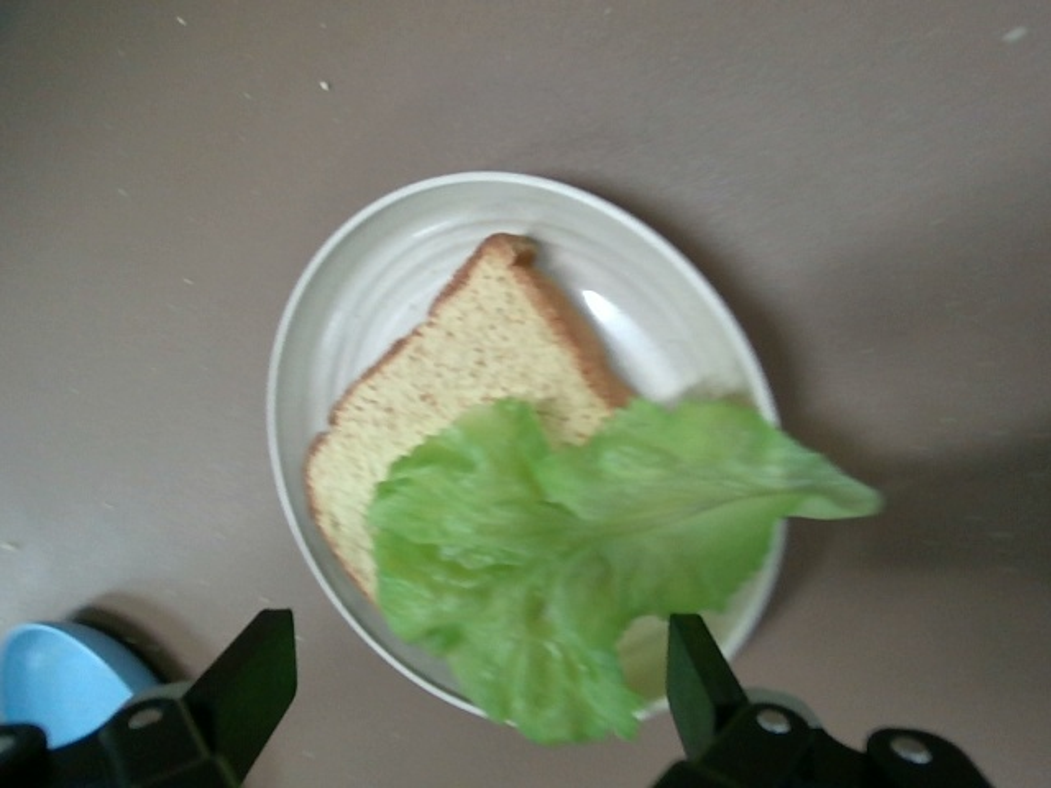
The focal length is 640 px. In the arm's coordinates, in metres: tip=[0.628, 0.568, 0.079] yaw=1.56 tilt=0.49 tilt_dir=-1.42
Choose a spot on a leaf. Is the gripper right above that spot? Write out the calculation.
Leaf: at (575, 560)
Where the gripper would land: (557, 561)
Offset right in the picture: about 0.006 m
Offset up in the picture: about 0.002 m
Picture right, in the arm's axes = (cos(yaw), sin(yaw)) = (cos(1.56), sin(1.56)) = (0.011, 1.000)
Picture up, in the arm's axes = (-sin(yaw), cos(yaw)) = (-1.000, 0.011)
Move = offset right * picture right + offset up * picture up = 0.006 * (0.011, 1.000) + 0.002 * (-1.000, 0.011) = (-0.002, 0.006) m
Target = tip + move = (0.628, 0.568) + (-0.002, 0.006) = (0.626, 0.574) m
Length of the move = sqrt((-0.002)^2 + 0.006^2) = 0.006 m
Lined up (within 0.02 m)? 0.006 < 0.02, so yes
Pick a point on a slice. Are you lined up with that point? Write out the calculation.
Slice: at (445, 403)
Where the gripper would land: (557, 561)
Offset right in the picture: about -0.049 m
Offset up in the picture: about 0.044 m
Picture right, in the arm's axes = (cos(yaw), sin(yaw)) = (cos(1.56), sin(1.56)) = (0.011, 1.000)
Picture up, in the arm's axes = (-sin(yaw), cos(yaw)) = (-1.000, 0.011)
Move = offset right * picture right + offset up * picture up = -0.049 * (0.011, 1.000) + 0.044 * (-1.000, 0.011) = (-0.045, -0.049) m
Target = tip + move = (0.628, 0.568) + (-0.045, -0.049) = (0.583, 0.519) m
Length of the move = sqrt((-0.045)^2 + (-0.049)^2) = 0.067 m
Lined up (within 0.02 m)? 0.067 >= 0.02, so no
